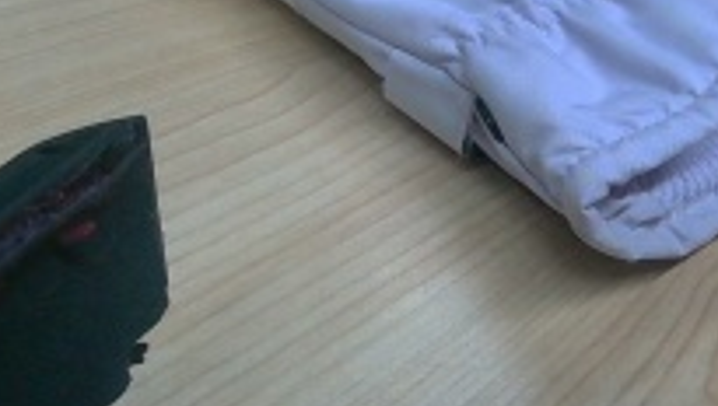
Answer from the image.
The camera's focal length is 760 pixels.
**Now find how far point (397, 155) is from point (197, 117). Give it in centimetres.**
Roughly 5 cm.

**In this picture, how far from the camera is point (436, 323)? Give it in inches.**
Maybe 6 in.

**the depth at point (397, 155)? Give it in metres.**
I'd say 0.19 m.

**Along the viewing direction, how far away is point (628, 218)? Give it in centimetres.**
Estimated at 15 cm.

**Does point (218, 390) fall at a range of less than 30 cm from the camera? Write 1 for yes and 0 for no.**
1

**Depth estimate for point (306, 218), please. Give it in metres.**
0.17 m or so.

